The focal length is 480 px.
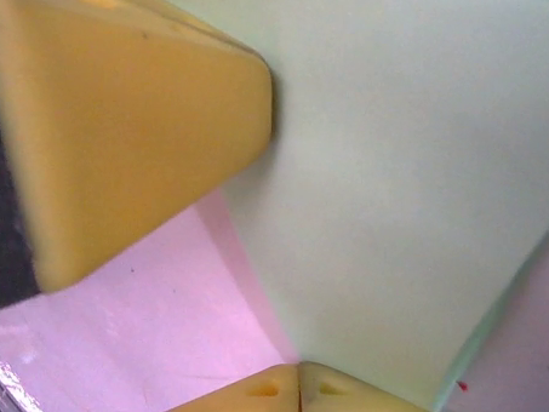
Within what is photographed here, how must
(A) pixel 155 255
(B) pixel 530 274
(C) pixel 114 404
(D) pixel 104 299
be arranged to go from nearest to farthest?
(B) pixel 530 274
(A) pixel 155 255
(D) pixel 104 299
(C) pixel 114 404

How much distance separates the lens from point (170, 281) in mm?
115

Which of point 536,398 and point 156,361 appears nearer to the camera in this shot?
point 536,398

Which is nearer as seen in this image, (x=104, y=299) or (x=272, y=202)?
(x=272, y=202)

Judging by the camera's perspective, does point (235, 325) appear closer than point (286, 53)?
No

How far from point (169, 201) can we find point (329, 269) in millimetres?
31

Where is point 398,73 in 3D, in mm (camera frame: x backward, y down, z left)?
(-63, -17, -16)

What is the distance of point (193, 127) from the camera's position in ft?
0.211

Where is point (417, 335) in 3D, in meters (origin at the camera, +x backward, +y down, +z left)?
(-0.073, 0.020, -0.022)

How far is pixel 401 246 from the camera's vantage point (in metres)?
0.070

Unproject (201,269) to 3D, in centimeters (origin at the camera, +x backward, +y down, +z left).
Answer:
(-10.5, 1.4, 1.6)

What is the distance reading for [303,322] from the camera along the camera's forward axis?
89 millimetres

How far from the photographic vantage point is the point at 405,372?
0.077 meters

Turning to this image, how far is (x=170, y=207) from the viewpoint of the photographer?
0.065 meters

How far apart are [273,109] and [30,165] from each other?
0.129 feet

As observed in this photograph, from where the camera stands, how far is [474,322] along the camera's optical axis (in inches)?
2.60

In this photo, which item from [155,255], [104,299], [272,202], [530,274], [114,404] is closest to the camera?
[530,274]

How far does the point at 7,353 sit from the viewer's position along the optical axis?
229 mm

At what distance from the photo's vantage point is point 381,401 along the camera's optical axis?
0.238 ft

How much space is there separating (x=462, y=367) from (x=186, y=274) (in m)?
0.064

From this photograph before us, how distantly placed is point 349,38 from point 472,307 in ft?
0.135

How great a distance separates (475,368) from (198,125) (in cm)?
5.3

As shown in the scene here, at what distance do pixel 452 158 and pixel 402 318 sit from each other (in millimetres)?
27
